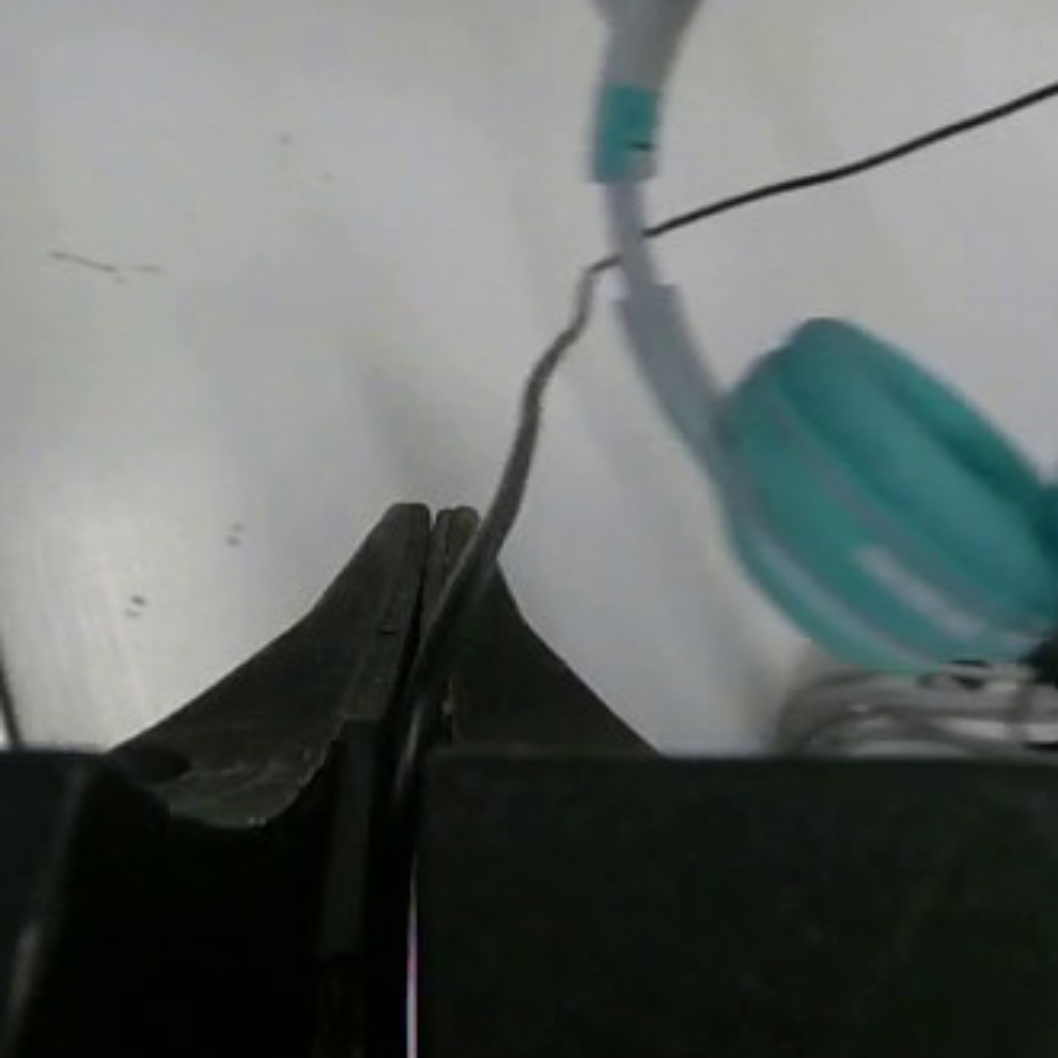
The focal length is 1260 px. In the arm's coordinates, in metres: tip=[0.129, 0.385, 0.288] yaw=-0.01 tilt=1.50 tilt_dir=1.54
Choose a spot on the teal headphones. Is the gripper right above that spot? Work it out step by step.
Teal headphones: at (896, 527)
Where the gripper would land: (232, 975)
Error right in the image ≈ 0.116 m
Error up in the image ≈ 0.058 m
Image right, in the arm's axes = (cos(yaw), sin(yaw)) = (cos(-0.01), sin(-0.01)) = (1.000, -0.010)
Image up, in the arm's axes = (-sin(yaw), cos(yaw)) = (0.010, 1.000)
Move = error right · image right + error up · image up = 0.116 · (1.000, -0.010) + 0.058 · (0.010, 1.000) = (0.117, 0.057) m
Goal = tip + move = (0.129, 0.385) + (0.117, 0.057) = (0.246, 0.442) m
Distance to move = √(0.117² + 0.057²) = 0.130 m
Lined up (within 0.02 m)? 0.130 ≥ 0.02, so no
